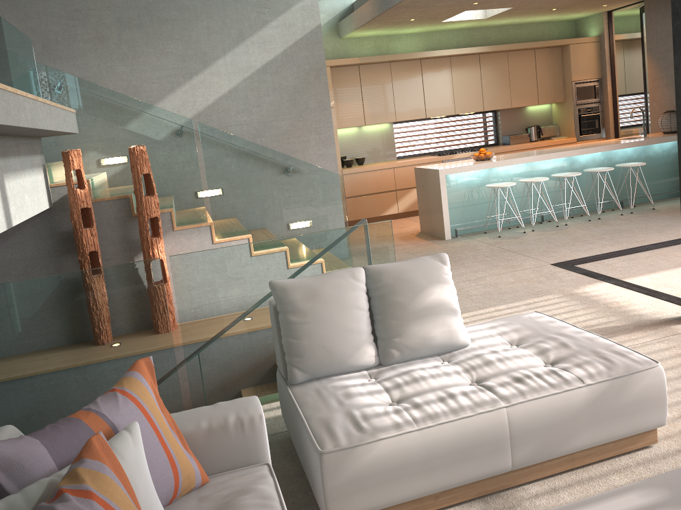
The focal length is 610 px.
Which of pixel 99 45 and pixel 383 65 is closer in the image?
pixel 99 45

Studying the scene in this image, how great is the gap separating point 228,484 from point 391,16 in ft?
23.3

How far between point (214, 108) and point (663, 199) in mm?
6382

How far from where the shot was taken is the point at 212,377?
359 cm

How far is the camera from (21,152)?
4.25 m

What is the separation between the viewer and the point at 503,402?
2.54 m

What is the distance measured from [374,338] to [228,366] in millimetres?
961

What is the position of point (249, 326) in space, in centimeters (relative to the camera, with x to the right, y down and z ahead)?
(-53, 42, 360)

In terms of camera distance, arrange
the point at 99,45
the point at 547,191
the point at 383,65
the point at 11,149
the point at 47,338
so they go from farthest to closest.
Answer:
the point at 383,65
the point at 547,191
the point at 99,45
the point at 11,149
the point at 47,338

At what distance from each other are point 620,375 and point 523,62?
8.46 metres

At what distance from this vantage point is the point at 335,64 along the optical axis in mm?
8915

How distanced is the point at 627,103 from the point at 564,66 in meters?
2.01

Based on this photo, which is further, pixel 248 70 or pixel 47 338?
pixel 248 70

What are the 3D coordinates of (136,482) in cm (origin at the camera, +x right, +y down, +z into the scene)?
(-58, 64, 179)

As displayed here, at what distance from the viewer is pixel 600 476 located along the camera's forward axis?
2.65 metres

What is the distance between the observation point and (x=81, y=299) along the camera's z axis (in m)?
3.32

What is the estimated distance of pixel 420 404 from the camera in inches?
102

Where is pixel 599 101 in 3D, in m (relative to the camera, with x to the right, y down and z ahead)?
(4.51, -2.67, 10.35)

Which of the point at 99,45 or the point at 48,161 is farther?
the point at 99,45

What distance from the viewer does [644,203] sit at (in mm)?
8458

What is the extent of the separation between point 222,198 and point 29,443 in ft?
12.9

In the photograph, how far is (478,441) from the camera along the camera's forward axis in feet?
8.19

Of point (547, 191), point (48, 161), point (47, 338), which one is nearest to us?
point (47, 338)
